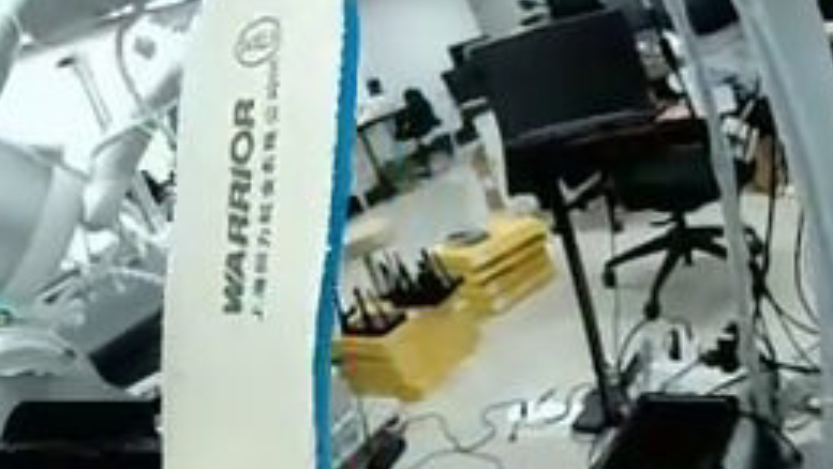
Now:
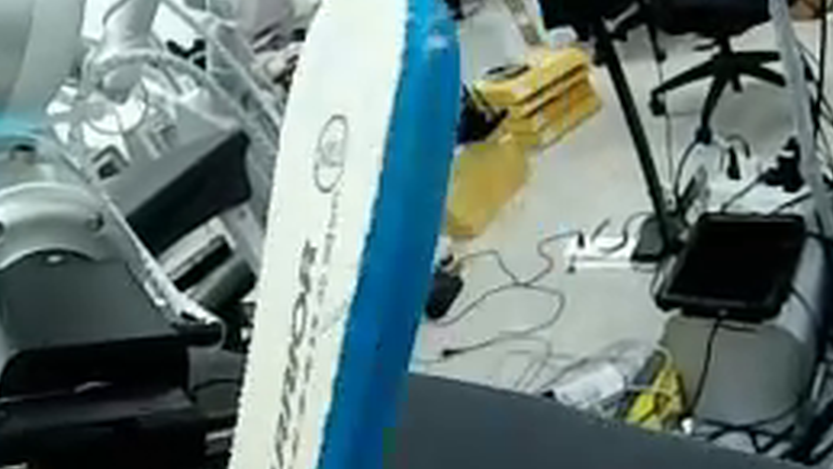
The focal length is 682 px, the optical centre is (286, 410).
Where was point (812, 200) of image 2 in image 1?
[747, 382]
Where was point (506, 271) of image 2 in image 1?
[449, 435]
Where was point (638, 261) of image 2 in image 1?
[578, 432]
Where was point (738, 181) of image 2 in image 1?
[678, 362]
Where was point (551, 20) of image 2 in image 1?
[515, 188]
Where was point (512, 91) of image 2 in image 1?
[471, 258]
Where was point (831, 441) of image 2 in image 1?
out of view
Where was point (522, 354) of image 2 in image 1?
out of view
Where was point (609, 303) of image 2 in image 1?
out of view
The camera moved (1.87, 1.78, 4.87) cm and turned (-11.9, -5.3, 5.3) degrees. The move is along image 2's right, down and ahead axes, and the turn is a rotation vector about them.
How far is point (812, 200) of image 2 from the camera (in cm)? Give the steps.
In image 1: (747, 382)
Lens distortion: too large to triangulate
Estimated depth ~ 79.0 cm
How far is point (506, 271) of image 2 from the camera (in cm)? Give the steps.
In image 1: (449, 435)
Lens distortion: too large to triangulate
Estimated depth ~ 185.4 cm
